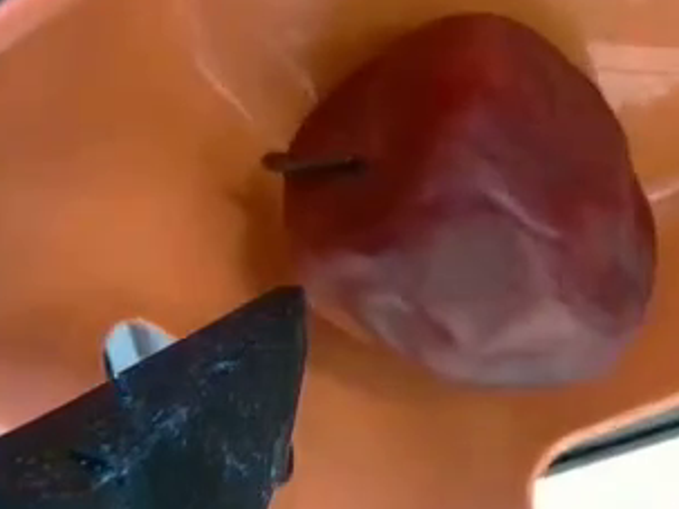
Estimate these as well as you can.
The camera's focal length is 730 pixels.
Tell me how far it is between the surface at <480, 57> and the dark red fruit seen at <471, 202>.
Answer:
2.6 centimeters.
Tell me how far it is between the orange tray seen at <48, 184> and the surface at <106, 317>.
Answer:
2.3 centimeters.
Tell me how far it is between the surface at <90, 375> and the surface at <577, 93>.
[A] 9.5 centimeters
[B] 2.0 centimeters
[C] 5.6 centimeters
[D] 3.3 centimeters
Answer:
A
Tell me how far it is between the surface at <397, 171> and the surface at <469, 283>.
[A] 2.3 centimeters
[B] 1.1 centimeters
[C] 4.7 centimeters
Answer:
A
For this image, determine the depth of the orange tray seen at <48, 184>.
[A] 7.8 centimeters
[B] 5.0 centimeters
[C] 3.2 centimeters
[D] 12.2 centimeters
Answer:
D
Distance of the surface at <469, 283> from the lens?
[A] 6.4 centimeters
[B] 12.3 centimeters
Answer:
B
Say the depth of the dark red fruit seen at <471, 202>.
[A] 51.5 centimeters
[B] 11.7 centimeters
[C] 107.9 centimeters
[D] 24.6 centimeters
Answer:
B
